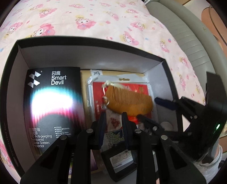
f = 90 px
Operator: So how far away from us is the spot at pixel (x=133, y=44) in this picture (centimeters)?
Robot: The spot at pixel (x=133, y=44) sits about 30 centimeters away.
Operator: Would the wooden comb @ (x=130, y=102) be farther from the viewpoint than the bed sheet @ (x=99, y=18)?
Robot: no
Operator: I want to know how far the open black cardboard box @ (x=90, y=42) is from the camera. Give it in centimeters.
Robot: The open black cardboard box @ (x=90, y=42) sits about 10 centimeters away.
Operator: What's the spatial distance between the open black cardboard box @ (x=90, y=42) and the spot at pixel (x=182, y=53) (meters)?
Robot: 0.65 meters
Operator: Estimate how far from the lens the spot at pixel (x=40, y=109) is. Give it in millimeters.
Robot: 96 millimeters from the camera.
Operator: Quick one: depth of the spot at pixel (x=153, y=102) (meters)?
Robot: About 0.22 meters.
